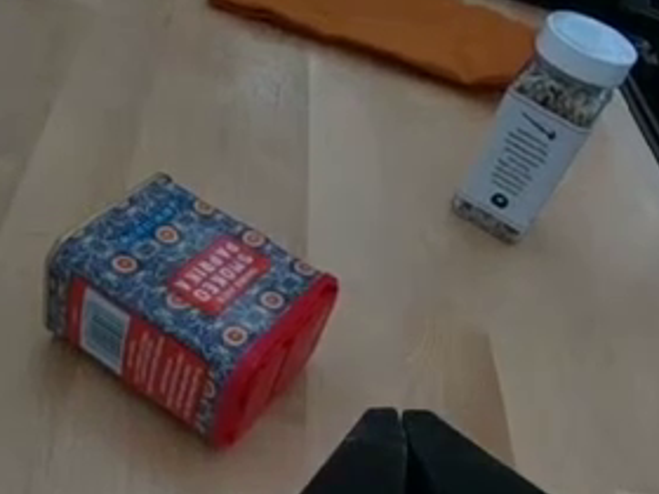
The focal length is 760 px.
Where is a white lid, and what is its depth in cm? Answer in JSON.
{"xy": [587, 48], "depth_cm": 33.4}
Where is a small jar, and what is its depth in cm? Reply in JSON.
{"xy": [558, 92], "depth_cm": 34.7}
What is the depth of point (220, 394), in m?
0.25
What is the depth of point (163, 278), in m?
0.25
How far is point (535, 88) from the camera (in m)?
0.35
